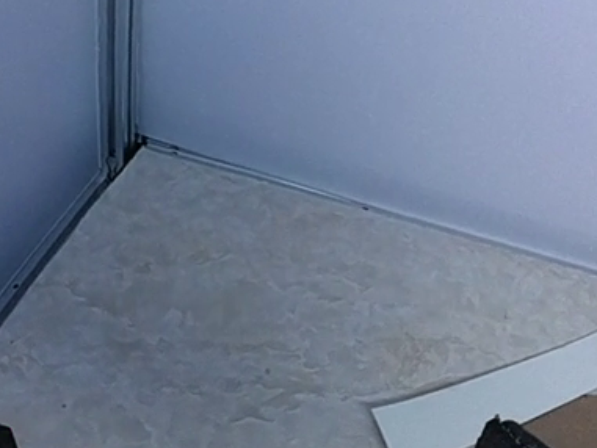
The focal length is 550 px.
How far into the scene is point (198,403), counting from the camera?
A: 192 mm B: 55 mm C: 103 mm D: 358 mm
D: 358 mm
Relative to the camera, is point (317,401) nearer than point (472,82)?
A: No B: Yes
B: Yes
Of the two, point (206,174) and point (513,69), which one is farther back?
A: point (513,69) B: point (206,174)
B: point (206,174)
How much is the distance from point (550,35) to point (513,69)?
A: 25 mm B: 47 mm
B: 47 mm
